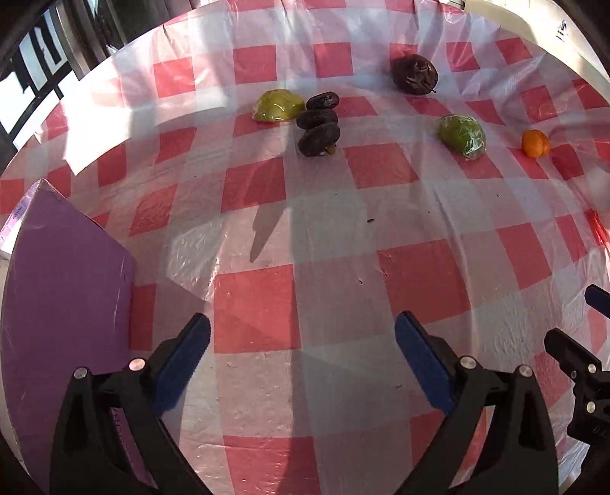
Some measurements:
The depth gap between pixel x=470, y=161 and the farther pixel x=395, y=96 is 6.7 centimetres.
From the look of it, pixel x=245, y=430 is 10.8 centimetres from the camera.
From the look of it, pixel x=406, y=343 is 9.5 centimetres from the camera.
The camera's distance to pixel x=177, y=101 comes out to 24.2 centimetres.
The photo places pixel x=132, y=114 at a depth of 22.5 centimetres.
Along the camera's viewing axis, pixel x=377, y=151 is 19.8 centimetres out.
